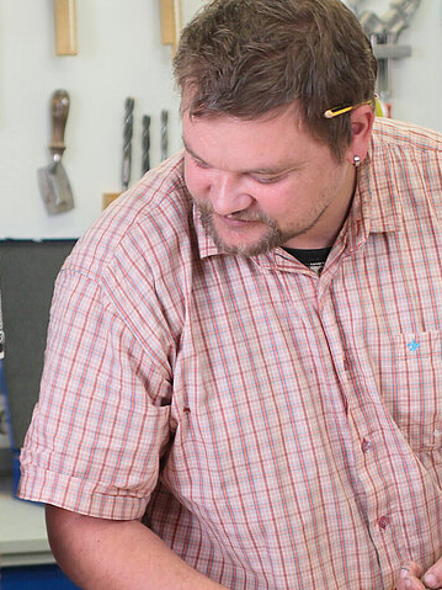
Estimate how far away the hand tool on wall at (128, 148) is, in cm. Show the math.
Opposite edges: (130, 97), (125, 188)
True size ≈ 19.1 cm
Size in the image = √((130 - 125)² + (188 - 97)²) = 91 px
Focal length ≈ 1360 px
Distance from the camera = focal length × true size / size in the image = 1360 × 19.1 / 91 = 285.5 cm
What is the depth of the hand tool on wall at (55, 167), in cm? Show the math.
Opposite edges: (53, 91), (57, 216)
True size ≈ 25.3 cm
Size in the image = √((57 - 53)² + (216 - 91)²) = 125 px
Distance from the camera = focal length × true size / size in the image = 1360 × 25.3 / 125 = 275.3 cm
